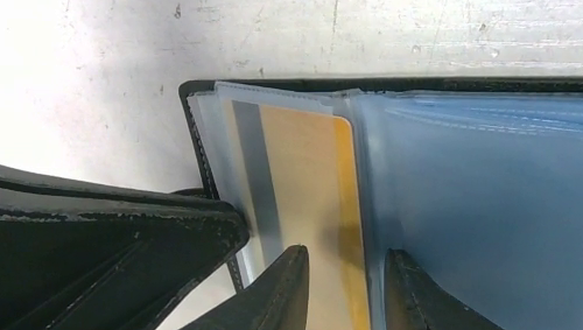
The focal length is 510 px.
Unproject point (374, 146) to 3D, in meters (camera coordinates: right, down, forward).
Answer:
(0.022, -0.005, 0.132)

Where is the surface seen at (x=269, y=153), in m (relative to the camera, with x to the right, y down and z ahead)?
(-0.006, -0.003, 0.161)

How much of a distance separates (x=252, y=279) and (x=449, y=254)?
0.09 meters

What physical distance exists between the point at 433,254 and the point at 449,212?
1.5 centimetres

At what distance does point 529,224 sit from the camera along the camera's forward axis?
10.7 cm

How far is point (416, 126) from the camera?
4.74 inches

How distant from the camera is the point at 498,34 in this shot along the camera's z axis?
10.7 cm

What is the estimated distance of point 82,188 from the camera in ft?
0.53

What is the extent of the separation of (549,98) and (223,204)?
117mm

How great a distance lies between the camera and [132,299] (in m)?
0.16

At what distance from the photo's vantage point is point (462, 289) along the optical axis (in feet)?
0.41

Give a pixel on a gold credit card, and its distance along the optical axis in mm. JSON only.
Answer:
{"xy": [314, 184], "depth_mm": 151}

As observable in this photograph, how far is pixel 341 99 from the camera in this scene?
136 millimetres

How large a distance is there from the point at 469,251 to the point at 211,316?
0.07 meters

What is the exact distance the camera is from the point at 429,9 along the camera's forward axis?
0.12m

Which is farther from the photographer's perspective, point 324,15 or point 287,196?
point 287,196

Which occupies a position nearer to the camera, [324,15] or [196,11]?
[324,15]

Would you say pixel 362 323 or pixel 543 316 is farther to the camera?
pixel 362 323
